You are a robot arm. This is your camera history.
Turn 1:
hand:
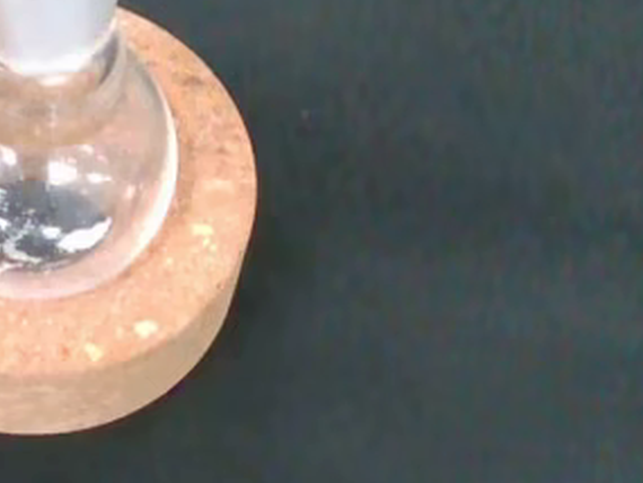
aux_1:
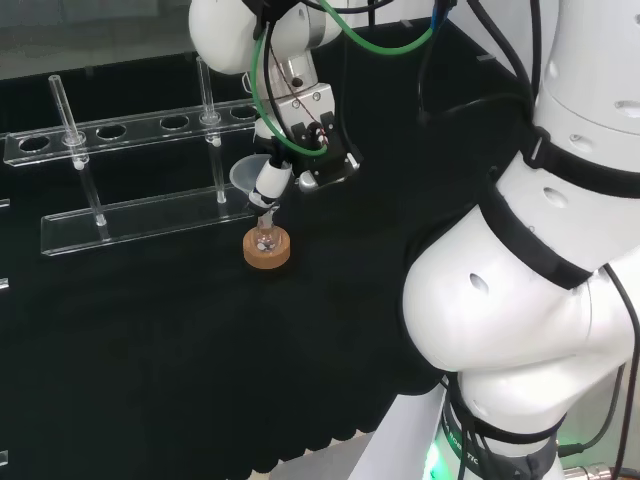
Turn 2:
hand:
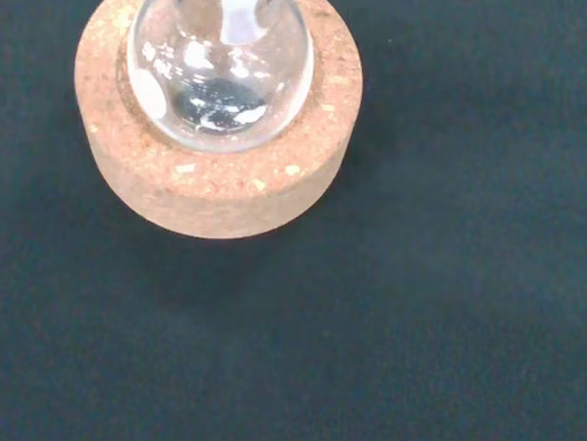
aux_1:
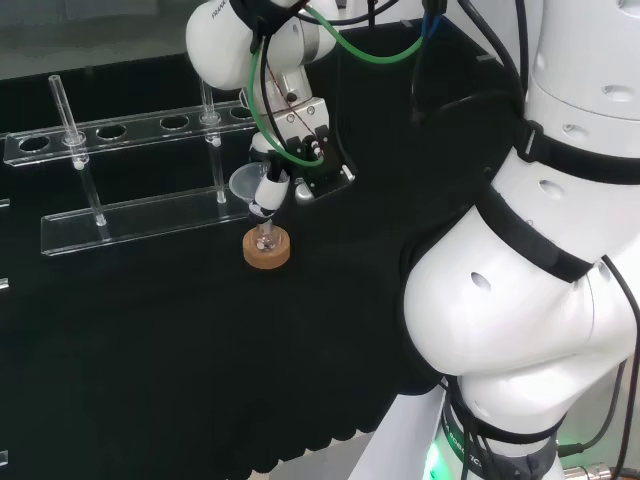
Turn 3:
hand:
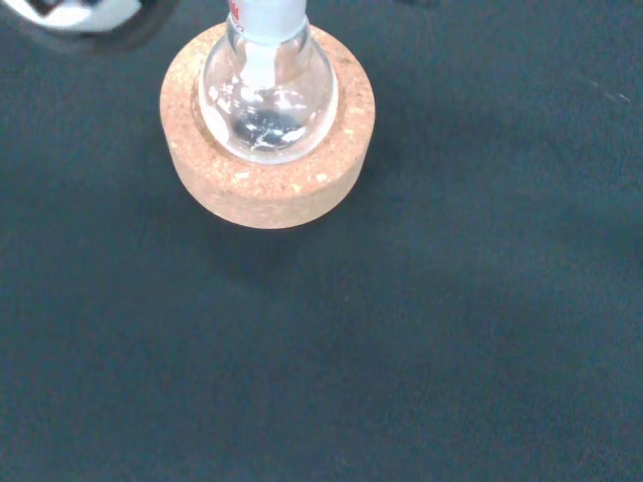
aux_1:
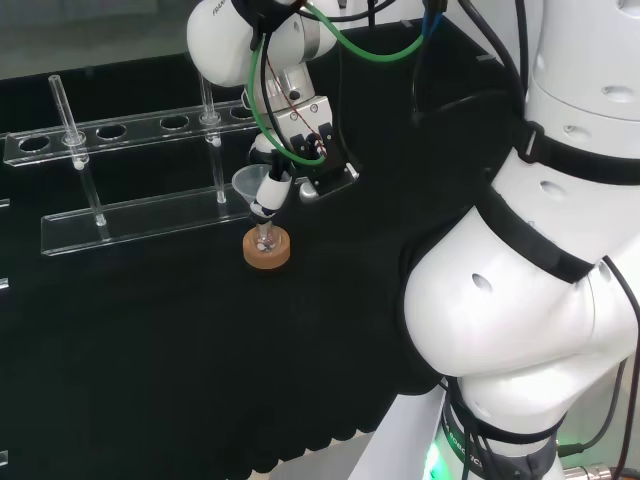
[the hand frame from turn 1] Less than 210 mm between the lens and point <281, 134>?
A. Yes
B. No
B. No
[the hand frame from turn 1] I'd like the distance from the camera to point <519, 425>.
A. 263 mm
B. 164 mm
A. 263 mm
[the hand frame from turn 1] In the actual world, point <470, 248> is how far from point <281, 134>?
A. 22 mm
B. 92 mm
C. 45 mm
C. 45 mm
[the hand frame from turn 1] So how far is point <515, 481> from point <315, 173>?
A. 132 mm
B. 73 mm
B. 73 mm
